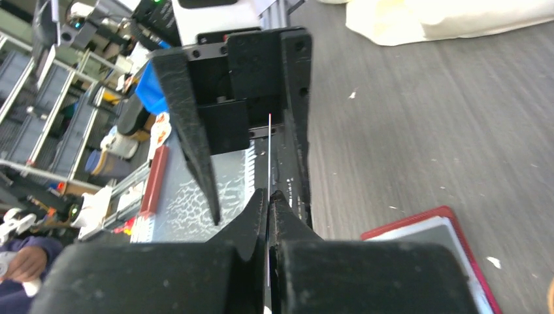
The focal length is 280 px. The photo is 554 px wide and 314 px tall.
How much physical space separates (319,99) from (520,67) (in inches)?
10.42

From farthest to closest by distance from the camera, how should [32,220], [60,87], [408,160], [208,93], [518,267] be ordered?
[60,87] > [32,220] > [408,160] > [518,267] > [208,93]

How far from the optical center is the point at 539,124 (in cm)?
26.9

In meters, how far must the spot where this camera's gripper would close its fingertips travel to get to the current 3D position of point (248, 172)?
0.392

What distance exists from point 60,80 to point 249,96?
4829mm

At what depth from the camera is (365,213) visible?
355mm

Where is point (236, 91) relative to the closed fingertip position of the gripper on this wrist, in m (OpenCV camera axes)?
(-0.026, -0.071, 0.070)

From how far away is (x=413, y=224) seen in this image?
0.303m

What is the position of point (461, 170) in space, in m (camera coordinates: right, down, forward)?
(0.202, 0.011, 0.300)

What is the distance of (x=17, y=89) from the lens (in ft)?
11.242

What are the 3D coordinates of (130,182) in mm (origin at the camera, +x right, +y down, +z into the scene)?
(-451, 68, 889)

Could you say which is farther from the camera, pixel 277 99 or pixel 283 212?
pixel 277 99

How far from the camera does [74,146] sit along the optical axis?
360.7 centimetres

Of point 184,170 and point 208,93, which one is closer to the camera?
point 208,93

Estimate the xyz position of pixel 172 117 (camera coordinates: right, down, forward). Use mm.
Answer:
(-70, -30, 194)

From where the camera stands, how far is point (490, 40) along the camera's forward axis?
1.084ft

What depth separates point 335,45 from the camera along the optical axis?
0.513 meters

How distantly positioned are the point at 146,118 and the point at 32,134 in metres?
2.481

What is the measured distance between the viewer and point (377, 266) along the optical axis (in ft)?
0.107

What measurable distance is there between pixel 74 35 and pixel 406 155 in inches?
35.83

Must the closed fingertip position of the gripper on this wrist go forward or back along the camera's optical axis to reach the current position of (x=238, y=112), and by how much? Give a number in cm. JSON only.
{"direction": "forward", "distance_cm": 8.2}

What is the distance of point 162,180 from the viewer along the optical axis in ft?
2.556

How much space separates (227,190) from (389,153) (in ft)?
1.050

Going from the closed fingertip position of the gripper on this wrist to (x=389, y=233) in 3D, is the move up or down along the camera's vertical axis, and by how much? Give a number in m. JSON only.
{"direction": "down", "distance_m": 0.064}

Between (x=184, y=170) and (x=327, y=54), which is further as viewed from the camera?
(x=184, y=170)

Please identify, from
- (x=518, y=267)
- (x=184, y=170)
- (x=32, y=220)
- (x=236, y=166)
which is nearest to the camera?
(x=518, y=267)

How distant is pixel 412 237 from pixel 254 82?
0.751 feet
